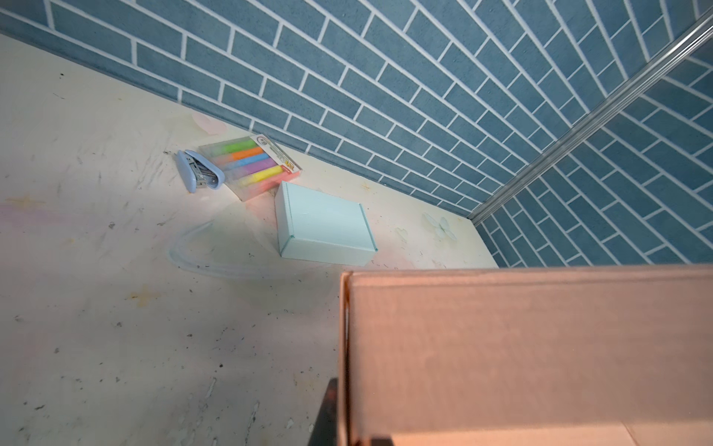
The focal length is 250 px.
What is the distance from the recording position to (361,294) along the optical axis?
6.8 centimetres

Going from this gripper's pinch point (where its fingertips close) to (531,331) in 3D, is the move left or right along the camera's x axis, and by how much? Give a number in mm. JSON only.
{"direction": "right", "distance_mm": 48}

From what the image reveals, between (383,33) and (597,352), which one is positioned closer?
(597,352)

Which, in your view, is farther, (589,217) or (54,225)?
(589,217)

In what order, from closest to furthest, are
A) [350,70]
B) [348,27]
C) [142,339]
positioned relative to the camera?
[142,339] → [348,27] → [350,70]

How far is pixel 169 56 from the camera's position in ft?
1.34

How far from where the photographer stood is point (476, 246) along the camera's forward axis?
29.89 inches

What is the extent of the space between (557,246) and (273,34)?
84.2 cm

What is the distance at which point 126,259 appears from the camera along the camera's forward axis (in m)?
0.26

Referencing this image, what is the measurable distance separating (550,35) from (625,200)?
0.41 metres

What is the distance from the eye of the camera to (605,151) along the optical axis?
2.123 ft

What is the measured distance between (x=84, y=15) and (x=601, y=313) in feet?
2.03

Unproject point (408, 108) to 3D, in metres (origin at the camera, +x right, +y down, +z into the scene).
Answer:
(0.136, -0.280, 0.554)

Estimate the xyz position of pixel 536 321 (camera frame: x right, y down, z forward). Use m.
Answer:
(0.049, 0.019, 0.065)

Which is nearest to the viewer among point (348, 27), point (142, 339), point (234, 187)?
point (142, 339)

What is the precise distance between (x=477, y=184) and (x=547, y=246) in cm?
25.8

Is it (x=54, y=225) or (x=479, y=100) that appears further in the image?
(x=479, y=100)

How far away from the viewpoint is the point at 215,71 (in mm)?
435

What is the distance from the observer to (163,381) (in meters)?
0.22

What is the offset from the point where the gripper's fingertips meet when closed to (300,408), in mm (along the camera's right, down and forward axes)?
(-48, 110, 168)

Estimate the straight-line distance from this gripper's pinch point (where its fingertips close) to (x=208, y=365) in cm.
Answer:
20.8

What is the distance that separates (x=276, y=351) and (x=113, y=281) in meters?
0.17

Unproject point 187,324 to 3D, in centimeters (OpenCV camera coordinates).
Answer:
(-16.1, 7.6, 25.2)

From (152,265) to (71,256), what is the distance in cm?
6.2

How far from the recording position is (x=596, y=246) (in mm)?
637

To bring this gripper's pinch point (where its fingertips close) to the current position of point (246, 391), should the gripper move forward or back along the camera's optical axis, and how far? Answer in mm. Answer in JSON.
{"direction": "forward", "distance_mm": 152}

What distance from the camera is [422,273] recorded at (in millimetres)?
74
